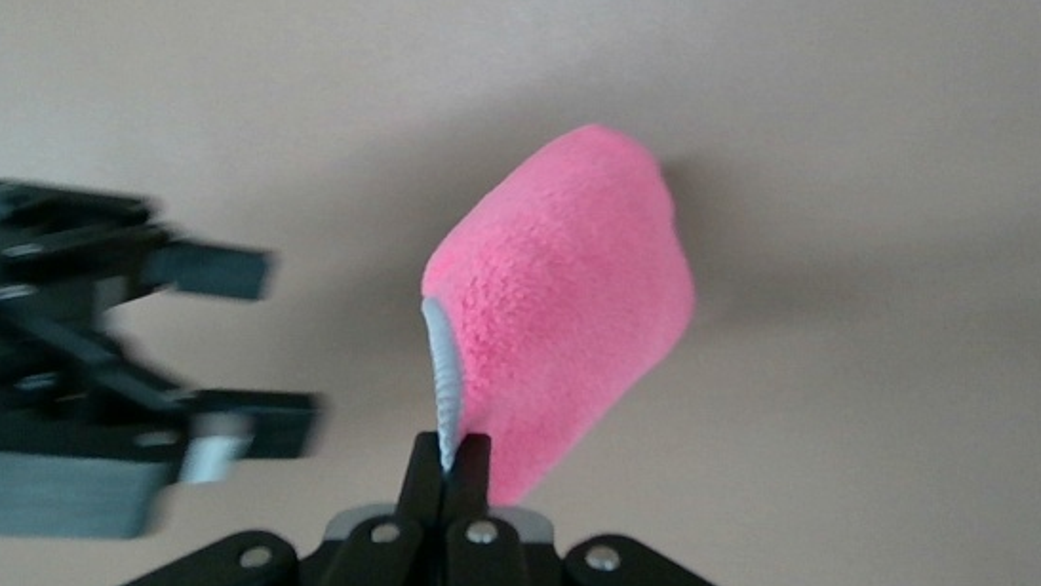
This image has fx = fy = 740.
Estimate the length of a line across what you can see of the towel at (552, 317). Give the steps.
Real size ≈ 6.4 cm
Endpoints: (459, 224), (626, 391)
Size in pixels = √((626 − 459)² + (391 − 224)²) = 236 px
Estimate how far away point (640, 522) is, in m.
0.575
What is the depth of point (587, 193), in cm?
20.3
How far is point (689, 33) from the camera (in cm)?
50.7
